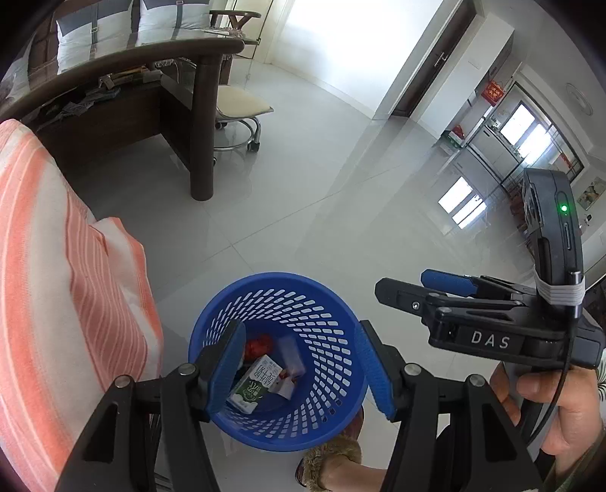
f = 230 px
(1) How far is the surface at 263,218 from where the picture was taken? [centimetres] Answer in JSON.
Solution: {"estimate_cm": 70.4}
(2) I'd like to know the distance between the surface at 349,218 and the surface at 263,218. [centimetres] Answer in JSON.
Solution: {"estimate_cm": 32.8}
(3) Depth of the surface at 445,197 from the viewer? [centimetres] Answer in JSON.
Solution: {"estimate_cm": 133.7}
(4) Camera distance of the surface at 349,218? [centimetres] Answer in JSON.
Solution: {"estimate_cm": 84.1}
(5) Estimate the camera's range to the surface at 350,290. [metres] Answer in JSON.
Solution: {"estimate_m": 0.679}
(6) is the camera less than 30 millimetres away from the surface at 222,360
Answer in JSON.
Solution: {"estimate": false}
